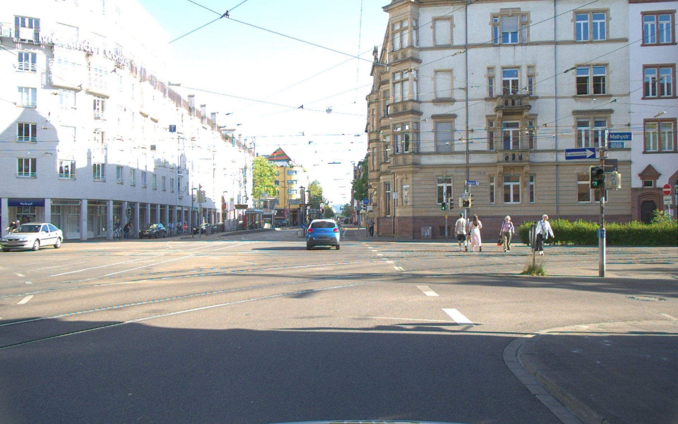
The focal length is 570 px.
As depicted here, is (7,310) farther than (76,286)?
No

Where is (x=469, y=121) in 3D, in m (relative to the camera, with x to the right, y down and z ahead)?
(9.60, -6.41, 43.96)

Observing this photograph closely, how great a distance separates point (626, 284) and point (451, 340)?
8541 millimetres

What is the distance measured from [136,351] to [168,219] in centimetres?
6495

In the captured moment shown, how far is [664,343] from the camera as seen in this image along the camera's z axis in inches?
275

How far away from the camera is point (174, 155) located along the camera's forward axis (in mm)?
71479

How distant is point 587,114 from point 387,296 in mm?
37046

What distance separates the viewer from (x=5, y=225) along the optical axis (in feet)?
151

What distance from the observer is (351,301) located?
10.6 meters

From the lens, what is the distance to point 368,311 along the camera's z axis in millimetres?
9683

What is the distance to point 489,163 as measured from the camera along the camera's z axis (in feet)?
143

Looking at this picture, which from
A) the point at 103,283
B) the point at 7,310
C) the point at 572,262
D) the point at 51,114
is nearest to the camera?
the point at 7,310

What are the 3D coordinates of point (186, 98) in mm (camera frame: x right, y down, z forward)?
(-20957, -13872, 75535)

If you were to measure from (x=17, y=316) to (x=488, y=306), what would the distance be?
795 cm

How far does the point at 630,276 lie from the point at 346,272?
785 centimetres

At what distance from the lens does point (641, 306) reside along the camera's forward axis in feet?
35.5

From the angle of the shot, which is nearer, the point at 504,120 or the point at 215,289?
the point at 215,289

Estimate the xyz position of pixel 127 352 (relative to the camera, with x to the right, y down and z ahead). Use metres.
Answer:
(-2.55, 1.60, 6.69)

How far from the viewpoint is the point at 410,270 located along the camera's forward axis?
56.1 feet

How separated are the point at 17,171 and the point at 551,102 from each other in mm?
42575

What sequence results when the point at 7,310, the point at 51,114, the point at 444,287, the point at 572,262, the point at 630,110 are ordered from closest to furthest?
the point at 7,310
the point at 444,287
the point at 572,262
the point at 630,110
the point at 51,114

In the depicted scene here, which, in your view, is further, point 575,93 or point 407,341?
point 575,93

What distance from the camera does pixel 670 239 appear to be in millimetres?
29929
